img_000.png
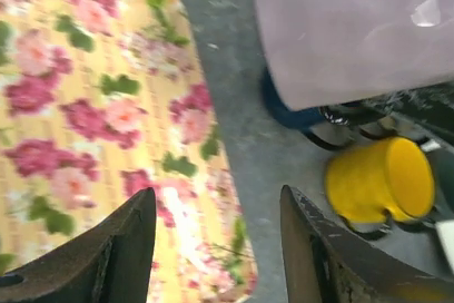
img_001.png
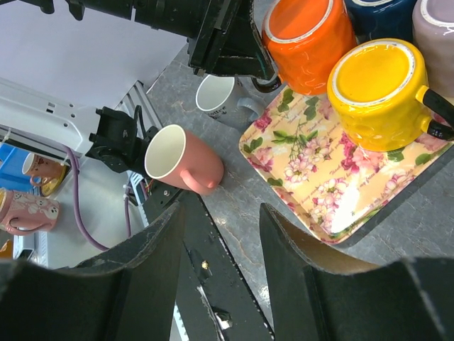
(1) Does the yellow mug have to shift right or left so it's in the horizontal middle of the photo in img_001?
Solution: left
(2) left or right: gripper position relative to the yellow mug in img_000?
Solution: left
